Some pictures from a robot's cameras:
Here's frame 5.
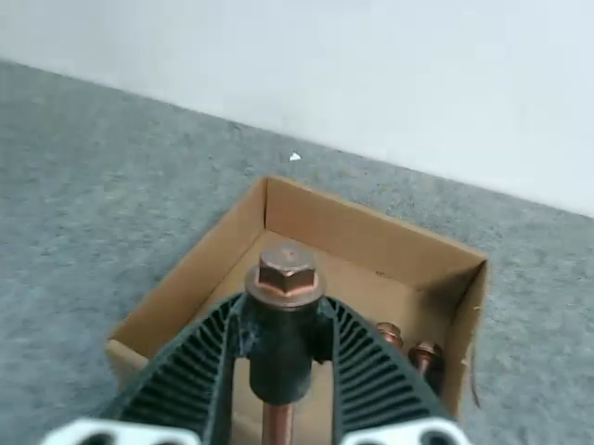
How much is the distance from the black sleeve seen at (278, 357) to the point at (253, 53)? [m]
0.33 m
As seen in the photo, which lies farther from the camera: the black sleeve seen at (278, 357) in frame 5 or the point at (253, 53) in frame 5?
The point at (253, 53) in frame 5
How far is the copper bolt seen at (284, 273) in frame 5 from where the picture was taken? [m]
0.10 m
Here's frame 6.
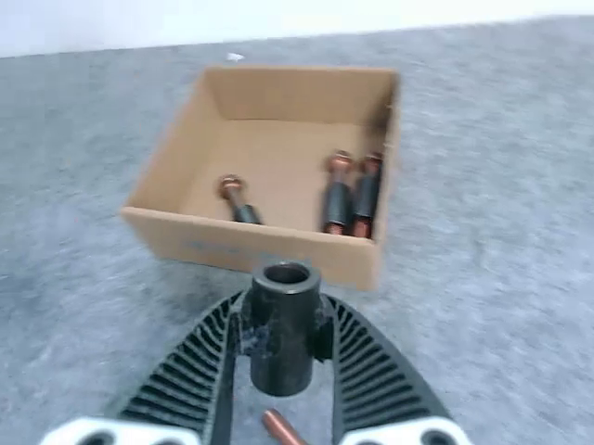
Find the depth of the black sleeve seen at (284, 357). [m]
0.11 m
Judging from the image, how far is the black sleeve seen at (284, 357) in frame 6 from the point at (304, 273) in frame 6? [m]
0.02 m
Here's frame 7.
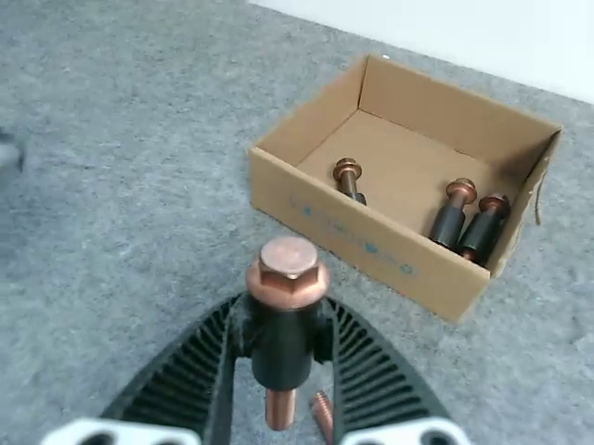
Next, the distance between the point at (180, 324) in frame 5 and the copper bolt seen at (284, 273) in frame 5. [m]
0.17 m
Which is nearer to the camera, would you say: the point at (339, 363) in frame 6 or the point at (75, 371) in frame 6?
The point at (339, 363) in frame 6
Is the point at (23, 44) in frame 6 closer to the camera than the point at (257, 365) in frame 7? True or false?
False
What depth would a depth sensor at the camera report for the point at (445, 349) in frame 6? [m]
0.22 m
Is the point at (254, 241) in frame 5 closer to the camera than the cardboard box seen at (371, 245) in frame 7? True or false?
False
